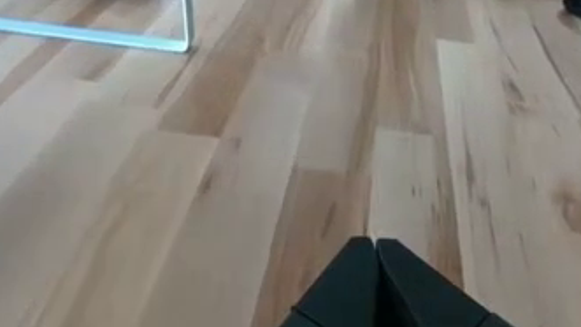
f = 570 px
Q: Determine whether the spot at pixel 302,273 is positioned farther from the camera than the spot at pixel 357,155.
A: no
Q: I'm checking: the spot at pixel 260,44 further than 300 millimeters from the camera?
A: yes
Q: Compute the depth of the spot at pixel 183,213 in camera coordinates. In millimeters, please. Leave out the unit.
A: 290
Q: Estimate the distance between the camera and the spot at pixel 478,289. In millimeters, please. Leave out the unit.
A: 254
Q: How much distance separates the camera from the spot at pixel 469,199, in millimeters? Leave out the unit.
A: 306
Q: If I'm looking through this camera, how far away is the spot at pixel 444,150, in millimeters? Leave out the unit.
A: 343
